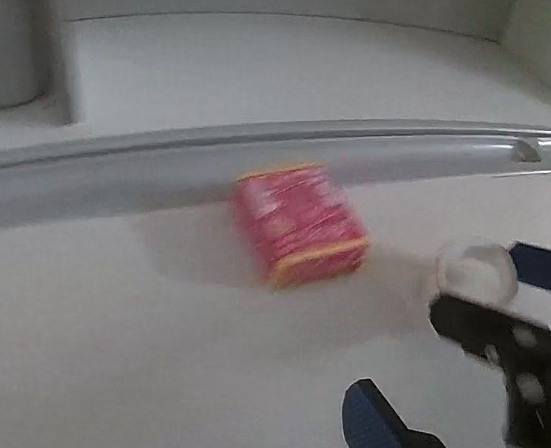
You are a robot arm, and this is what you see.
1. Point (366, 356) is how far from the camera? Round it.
18 cm
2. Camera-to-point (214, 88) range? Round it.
28 cm
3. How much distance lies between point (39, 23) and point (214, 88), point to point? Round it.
12 cm
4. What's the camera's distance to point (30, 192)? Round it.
19 cm
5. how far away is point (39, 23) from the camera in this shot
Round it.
19 cm
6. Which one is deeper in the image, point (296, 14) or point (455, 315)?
point (296, 14)
